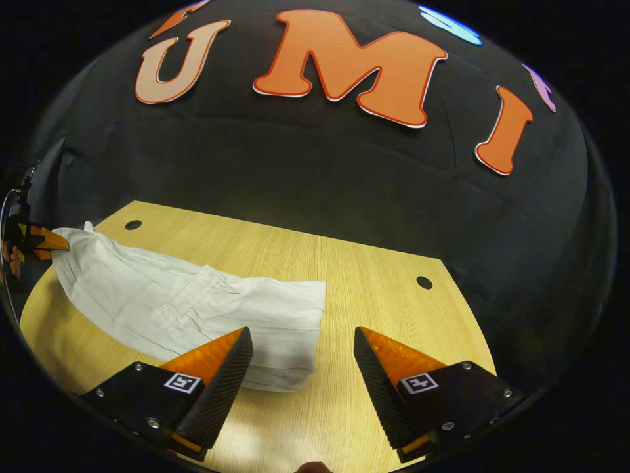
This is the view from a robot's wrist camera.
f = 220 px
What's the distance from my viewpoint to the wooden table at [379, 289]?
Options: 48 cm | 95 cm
48 cm
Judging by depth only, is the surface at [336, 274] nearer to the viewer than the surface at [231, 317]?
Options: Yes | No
No
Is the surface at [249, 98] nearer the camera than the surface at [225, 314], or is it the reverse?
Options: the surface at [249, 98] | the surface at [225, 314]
the surface at [225, 314]
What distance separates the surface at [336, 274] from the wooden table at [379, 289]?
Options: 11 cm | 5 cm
11 cm
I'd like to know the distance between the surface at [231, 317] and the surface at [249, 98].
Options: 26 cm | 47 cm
47 cm
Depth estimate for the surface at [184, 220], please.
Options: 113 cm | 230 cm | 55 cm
55 cm
